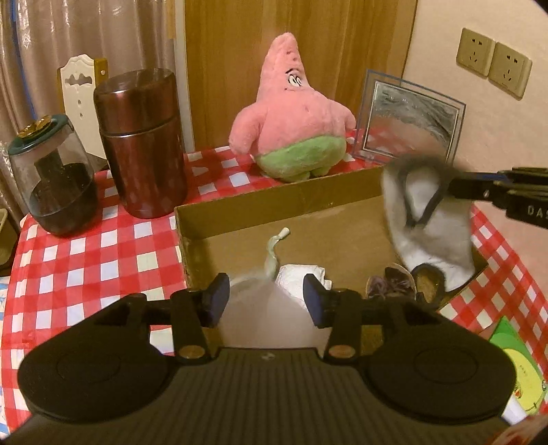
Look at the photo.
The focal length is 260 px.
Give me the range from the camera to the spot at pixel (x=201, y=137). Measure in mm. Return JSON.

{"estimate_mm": 459}

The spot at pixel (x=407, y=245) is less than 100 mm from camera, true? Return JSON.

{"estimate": false}

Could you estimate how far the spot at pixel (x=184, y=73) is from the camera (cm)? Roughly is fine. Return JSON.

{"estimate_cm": 37}

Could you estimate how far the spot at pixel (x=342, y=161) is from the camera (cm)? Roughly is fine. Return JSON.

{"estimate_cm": 46}

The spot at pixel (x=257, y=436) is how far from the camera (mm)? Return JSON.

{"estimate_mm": 33}

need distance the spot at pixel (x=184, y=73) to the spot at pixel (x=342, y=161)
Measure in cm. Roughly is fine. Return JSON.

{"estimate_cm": 33}

